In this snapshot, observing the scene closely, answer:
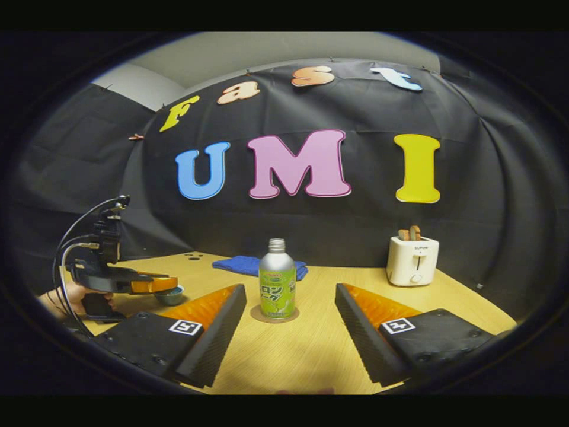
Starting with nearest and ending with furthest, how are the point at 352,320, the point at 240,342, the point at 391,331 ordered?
the point at 391,331, the point at 352,320, the point at 240,342

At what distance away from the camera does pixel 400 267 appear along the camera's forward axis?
40.0 cm

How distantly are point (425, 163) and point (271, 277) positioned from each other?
64.1 cm

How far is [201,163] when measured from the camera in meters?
0.715

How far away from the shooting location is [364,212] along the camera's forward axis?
568mm

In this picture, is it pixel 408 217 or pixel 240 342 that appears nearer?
pixel 240 342

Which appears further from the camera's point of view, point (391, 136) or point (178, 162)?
point (178, 162)

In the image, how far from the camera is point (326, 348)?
0.189 meters

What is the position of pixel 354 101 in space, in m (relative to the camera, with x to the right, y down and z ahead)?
(0.261, -0.506, 0.505)

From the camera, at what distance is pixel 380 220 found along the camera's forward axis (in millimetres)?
552

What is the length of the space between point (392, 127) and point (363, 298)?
661mm

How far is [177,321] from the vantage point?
0.209 ft

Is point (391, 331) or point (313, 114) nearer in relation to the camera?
point (391, 331)

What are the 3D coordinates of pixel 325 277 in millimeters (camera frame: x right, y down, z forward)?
(130, 232, 533)

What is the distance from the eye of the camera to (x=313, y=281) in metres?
0.503

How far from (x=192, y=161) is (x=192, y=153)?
0.047 meters

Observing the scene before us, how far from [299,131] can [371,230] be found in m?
0.479

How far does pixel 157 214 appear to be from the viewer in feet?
2.447

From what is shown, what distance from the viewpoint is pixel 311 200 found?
2.030 ft

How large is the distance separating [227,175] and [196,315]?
0.683m

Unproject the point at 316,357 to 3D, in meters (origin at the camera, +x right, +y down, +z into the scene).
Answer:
(0.044, 0.231, 0.168)

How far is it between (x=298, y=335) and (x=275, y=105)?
0.829 m

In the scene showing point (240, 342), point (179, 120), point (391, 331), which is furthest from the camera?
point (179, 120)
